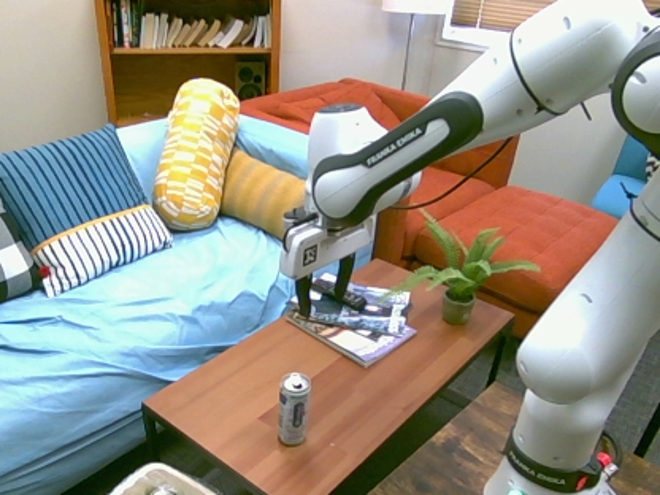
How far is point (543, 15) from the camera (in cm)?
66.4
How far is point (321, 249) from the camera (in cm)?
101.7
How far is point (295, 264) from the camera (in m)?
0.988
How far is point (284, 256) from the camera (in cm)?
99.4
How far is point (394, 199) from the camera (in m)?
0.882
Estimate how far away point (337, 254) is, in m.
1.052
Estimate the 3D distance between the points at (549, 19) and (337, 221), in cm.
33.2
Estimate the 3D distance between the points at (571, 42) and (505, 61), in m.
0.071
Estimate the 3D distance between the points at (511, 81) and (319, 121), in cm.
29.4
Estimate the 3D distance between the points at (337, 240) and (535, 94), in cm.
40.4
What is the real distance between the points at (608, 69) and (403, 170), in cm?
23.3
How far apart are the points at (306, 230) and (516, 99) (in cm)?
37.1
